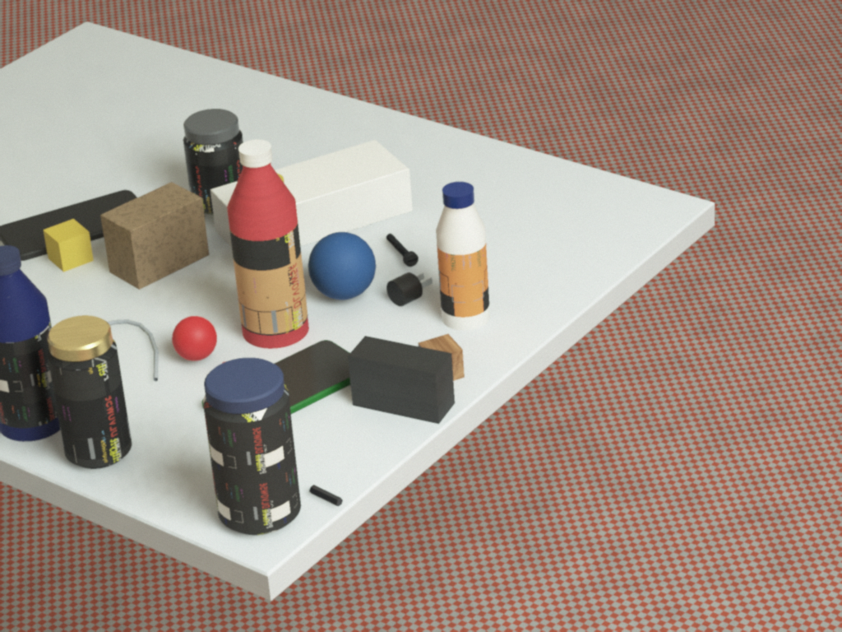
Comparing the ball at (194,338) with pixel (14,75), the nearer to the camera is the ball at (194,338).
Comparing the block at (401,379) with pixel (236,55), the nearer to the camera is the block at (401,379).
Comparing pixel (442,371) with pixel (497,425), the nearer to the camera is pixel (442,371).
